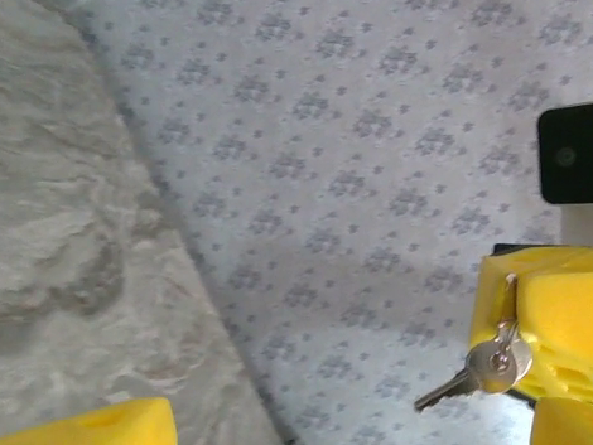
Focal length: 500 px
the key at pixel <490, 368> or the spot at <457, 218> in front: the key at pixel <490, 368>
the spot at <589, 207> or the spot at <210, 293> in front: the spot at <589, 207>
the spot at <411, 339> or the spot at <482, 324> in front: the spot at <482, 324>
the spot at <380, 62> distance from lens: 651 millimeters
estimated depth of the spot at <304, 378>: 727 millimeters
the spot at <589, 207> → the key at pixel <490, 368> length: 113 millimeters
